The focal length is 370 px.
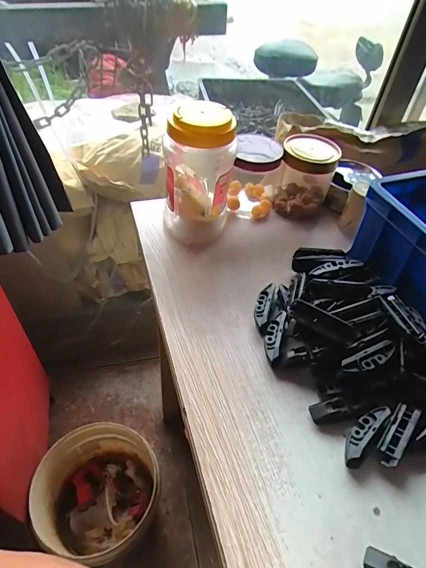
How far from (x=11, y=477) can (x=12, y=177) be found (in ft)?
1.813

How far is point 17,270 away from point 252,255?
87.7cm

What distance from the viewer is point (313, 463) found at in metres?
0.346

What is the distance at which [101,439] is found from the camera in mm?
909

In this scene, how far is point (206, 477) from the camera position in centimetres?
33.1

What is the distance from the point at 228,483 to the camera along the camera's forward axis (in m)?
0.328

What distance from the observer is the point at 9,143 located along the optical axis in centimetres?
50.0

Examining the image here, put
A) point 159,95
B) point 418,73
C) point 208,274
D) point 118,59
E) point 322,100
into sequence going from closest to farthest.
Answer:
point 208,274, point 418,73, point 159,95, point 118,59, point 322,100

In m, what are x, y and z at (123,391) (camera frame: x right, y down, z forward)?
(-0.284, 0.342, 1.173)

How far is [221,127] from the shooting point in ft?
1.475

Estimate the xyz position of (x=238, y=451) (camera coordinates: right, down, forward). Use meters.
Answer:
(0.024, 0.158, 0.348)

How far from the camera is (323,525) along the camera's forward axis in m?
0.312

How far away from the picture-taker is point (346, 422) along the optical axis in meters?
0.367

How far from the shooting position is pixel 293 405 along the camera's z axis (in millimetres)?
383

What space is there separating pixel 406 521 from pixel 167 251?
400 mm

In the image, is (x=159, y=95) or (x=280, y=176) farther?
(x=159, y=95)

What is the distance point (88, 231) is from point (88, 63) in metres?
0.538

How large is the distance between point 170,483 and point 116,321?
542 millimetres

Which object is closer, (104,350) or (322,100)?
(104,350)

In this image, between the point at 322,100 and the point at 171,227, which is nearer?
the point at 171,227

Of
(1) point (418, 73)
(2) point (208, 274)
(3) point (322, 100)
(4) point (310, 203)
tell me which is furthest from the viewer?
(3) point (322, 100)

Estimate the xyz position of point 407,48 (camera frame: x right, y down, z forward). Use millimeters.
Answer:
(353, -426, 666)
